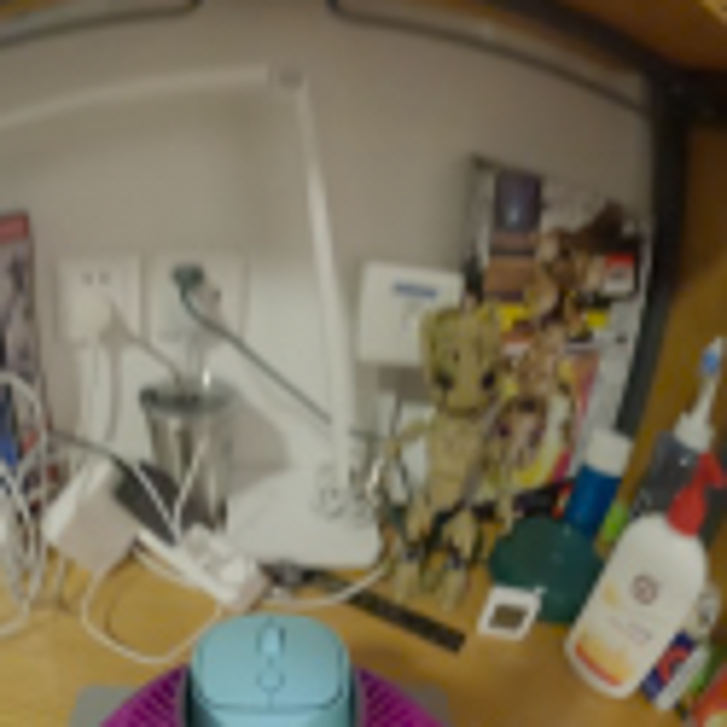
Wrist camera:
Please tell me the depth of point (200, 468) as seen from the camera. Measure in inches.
15.9
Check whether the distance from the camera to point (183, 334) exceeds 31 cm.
yes
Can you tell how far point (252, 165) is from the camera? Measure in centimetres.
43.5
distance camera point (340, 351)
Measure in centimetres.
43.2
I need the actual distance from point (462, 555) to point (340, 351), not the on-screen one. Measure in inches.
7.8
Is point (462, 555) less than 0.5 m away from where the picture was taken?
yes
